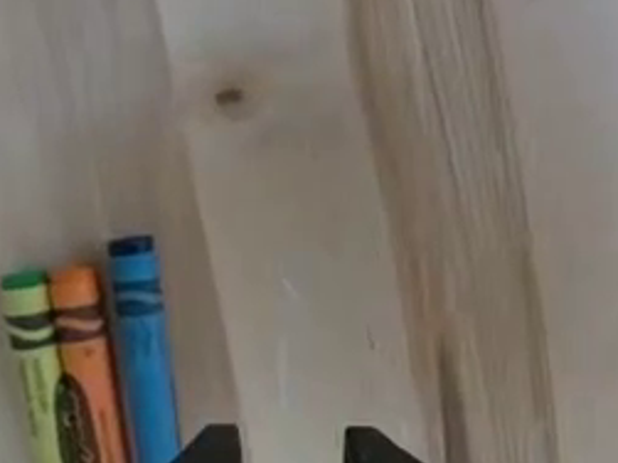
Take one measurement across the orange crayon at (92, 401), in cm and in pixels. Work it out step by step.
True size ≈ 1.1 cm
Edges: (58, 406), (116, 398)
Apparent size = √((116 − 58)² + (406 − 398)²) = 59 px
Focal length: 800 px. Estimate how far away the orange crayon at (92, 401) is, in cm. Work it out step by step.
Distance = focal length × true size / apparent size = 800 × 1.1 / 59 = 14.9 cm
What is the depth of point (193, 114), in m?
0.142
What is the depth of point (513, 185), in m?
0.144
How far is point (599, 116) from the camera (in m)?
0.141
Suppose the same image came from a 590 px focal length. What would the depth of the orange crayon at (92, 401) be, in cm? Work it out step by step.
Distance = focal length × true size / apparent size = 590 × 1.1 / 59 = 11.0 cm
